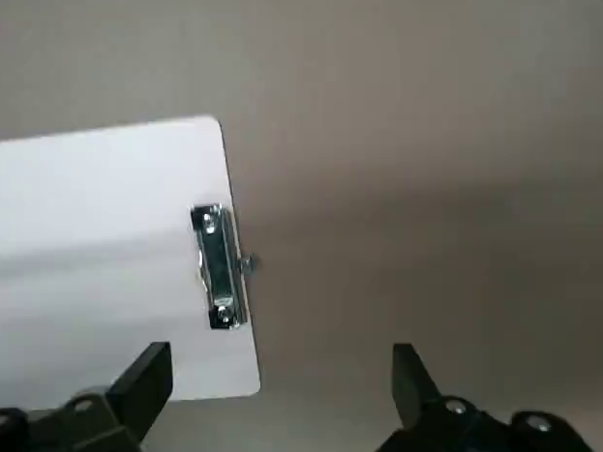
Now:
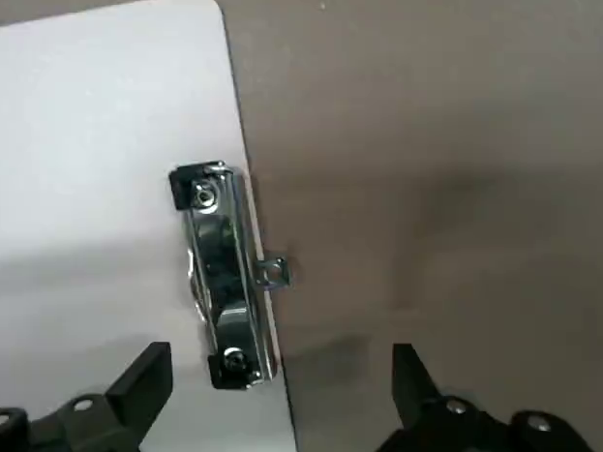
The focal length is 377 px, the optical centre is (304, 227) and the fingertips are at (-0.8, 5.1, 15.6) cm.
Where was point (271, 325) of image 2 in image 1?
[244, 295]
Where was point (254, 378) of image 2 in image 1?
[234, 324]
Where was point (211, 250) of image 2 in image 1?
[212, 253]
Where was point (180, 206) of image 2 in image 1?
[195, 228]
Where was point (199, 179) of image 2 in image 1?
[207, 214]
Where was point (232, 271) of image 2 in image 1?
[223, 264]
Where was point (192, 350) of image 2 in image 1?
[197, 306]
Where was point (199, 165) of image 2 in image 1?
[207, 206]
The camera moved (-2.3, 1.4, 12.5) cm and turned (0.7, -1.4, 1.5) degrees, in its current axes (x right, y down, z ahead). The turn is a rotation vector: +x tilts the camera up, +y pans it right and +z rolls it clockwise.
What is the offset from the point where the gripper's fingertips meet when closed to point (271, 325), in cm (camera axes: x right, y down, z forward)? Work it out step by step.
In image 1: (244, 295)
Lens distortion: small
With the camera's turn undone = (244, 295) rotated by (-0.7, 1.4, -1.5) degrees = (255, 301)
Parallax in y = 301 - 325 = -24 px
Pixels from centre = 301 - 227 = 74 px
Depth = (focal length * move down - pixels from centre * move ahead) / parallax = (377 * 1.4 - 74 * 12.5) / (-24) = (527.8 - 925) / (-24) = -397.2 / (-24) = 16.6 cm
Right of the camera = (x - centre x) * depth / focal length = (271 - 304) * 16.6 / 377 = -1.5 cm
Down from the camera = (y - centre y) * depth / focal length = (325 - 227) * 16.6 / 377 = 4.3 cm
From the fingertips = (right, down, depth) - fingertips = (-1.5, 4.3, 16.6) - (-0.8, 5.1, 15.6) = (-0.7, -0.8, 1.0) cm
Would closing now pinch that exact spot? maybe
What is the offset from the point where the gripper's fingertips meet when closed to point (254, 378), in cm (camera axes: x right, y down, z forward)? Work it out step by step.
In image 1: (234, 324)
Lens distortion: small
With the camera's turn undone = (234, 324) rotated by (-0.7, 1.4, -1.5) degrees = (246, 330)
Parallax in y = 330 - 378 = -48 px
Pixels from centre = 330 - 227 = 103 px
Depth = (focal length * move down - pixels from centre * move ahead) / parallax = (377 * 1.4 - 103 * 12.5) / (-48) = (527.8 - 1287.5) / (-48) = -759.7 / (-48) = 15.8 cm
Right of the camera = (x - centre x) * depth / focal length = (254 - 304) * 15.8 / 377 = -2.1 cm
Down from the camera = (y - centre y) * depth / focal length = (378 - 227) * 15.8 / 377 = 6.3 cm
From the fingertips = (right, down, depth) - fingertips = (-2.1, 6.3, 15.8) - (-0.8, 5.1, 15.6) = (-1.3, 1.2, 0.2) cm
Would closing now pinch that exact spot? maybe
